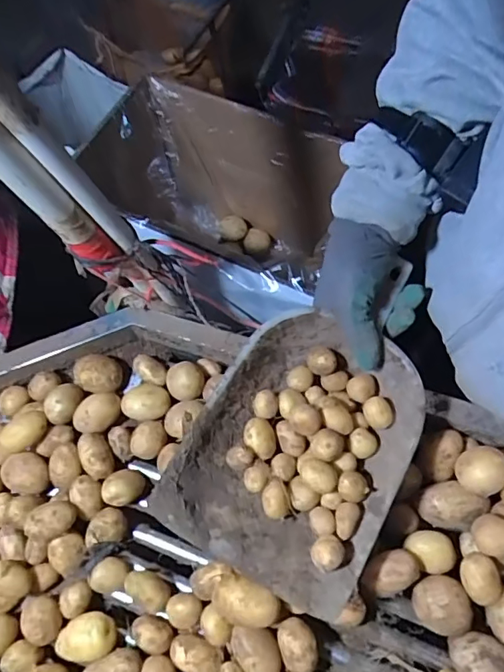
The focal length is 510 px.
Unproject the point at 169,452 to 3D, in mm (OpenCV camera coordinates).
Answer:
(-91, 128, 559)

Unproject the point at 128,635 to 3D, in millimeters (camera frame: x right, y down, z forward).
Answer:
(-125, 304, 516)

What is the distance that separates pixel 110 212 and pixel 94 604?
0.39 meters

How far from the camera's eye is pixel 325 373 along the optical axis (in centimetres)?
50.4

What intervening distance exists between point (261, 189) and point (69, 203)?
0.49 m

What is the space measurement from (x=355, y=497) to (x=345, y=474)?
0.83 inches

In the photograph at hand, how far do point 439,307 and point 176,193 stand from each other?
1.802 ft

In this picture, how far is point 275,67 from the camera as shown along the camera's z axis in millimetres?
830

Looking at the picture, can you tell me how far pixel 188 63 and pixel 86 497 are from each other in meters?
0.82

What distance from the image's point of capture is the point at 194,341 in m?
0.58

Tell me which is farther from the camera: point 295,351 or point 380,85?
point 295,351

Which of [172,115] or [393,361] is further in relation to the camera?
[172,115]

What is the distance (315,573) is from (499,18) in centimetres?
43.9

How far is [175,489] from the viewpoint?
0.44 meters

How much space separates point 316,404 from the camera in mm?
485

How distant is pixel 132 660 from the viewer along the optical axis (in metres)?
0.48

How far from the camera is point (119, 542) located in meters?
0.54

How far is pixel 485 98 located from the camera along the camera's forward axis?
0.40 metres

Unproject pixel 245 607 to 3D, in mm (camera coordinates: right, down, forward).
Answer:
(-6, 245, 458)

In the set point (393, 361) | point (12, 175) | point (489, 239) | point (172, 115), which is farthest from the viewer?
point (172, 115)

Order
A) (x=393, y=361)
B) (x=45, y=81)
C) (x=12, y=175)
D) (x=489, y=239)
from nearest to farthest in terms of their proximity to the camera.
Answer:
(x=489, y=239), (x=12, y=175), (x=393, y=361), (x=45, y=81)

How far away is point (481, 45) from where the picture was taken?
38.3cm

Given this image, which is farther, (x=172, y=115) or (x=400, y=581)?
(x=172, y=115)
